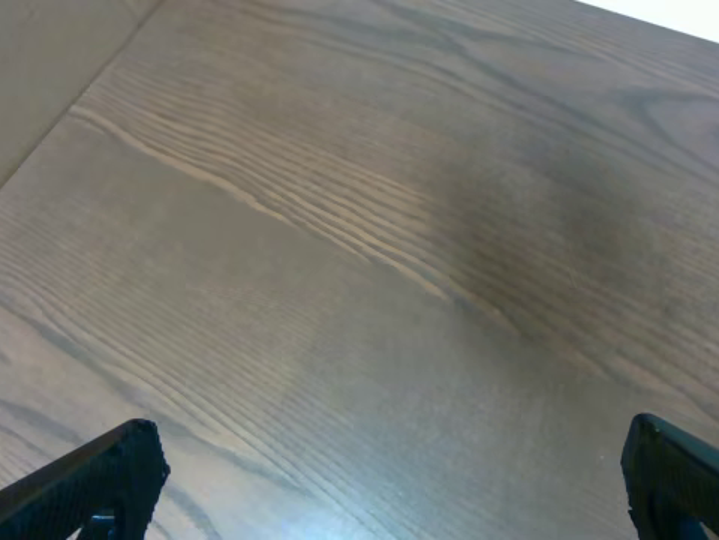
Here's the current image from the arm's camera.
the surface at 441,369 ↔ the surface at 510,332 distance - 6.3 cm
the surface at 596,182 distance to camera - 42.0 cm
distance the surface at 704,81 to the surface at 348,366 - 42.3 cm
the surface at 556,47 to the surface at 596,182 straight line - 15.6 cm
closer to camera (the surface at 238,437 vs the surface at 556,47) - the surface at 238,437
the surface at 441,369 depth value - 38.3 cm
